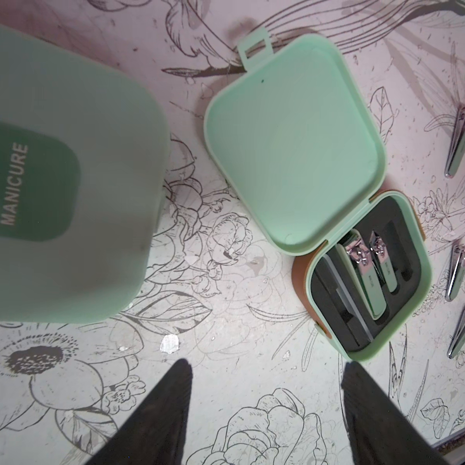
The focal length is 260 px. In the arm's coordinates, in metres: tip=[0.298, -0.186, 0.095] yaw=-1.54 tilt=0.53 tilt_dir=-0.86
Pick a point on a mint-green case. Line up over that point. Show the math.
Mint-green case: at (40, 141)
Where the gripper would land: (216, 293)
Gap right in the image ≈ -0.074 m
Gap up in the image ≈ 0.081 m
Image right, in the arm's axes = (cos(yaw), sin(yaw)) = (cos(-1.54), sin(-1.54)) = (0.031, -1.000)
Image up, in the arm's axes = (-sin(yaw), cos(yaw)) = (1.000, 0.031)
Move = gap right × image right + gap up × image up = -0.074 × (0.031, -1.000) + 0.081 × (1.000, 0.031) = (0.079, 0.077) m
Goal = tip + move = (0.298, -0.186) + (0.079, 0.077) = (0.377, -0.109) m
Length of the move = √(0.079² + 0.077²) = 0.110 m
Lined up to begin with (within 0.02 m)? 0.110 ≥ 0.02, so no
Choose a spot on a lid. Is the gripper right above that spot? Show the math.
Lid: at (293, 141)
Where the gripper would land: (216, 293)
Gap right in the image ≈ 0.054 m
Gap up in the image ≈ 0.093 m
Image right, in the arm's axes = (cos(yaw), sin(yaw)) = (cos(-1.54), sin(-1.54)) = (0.031, -1.000)
Image up, in the arm's axes = (-sin(yaw), cos(yaw)) = (1.000, 0.031)
Move = gap right × image right + gap up × image up = 0.054 × (0.031, -1.000) + 0.093 × (1.000, 0.031) = (0.095, -0.051) m
Goal = tip + move = (0.298, -0.186) + (0.095, -0.051) = (0.393, -0.237) m
Length of the move = √(0.095² + (-0.051)²) = 0.108 m
Lined up (within 0.02 m)? 0.108 ≥ 0.02, so no
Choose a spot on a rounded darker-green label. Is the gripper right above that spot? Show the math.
Rounded darker-green label: at (12, 171)
Where the gripper would land: (216, 293)
Gap right in the image ≈ -0.084 m
Gap up in the image ≈ 0.071 m
Image right, in the arm's axes = (cos(yaw), sin(yaw)) = (cos(-1.54), sin(-1.54)) = (0.031, -1.000)
Image up, in the arm's axes = (-sin(yaw), cos(yaw)) = (1.000, 0.031)
Move = gap right × image right + gap up × image up = -0.084 × (0.031, -1.000) + 0.071 × (1.000, 0.031) = (0.068, 0.086) m
Goal = tip + move = (0.298, -0.186) + (0.068, 0.086) = (0.366, -0.100) m
Length of the move = √(0.068² + 0.086²) = 0.110 m
Lined up (within 0.02 m)? 0.110 ≥ 0.02, so no
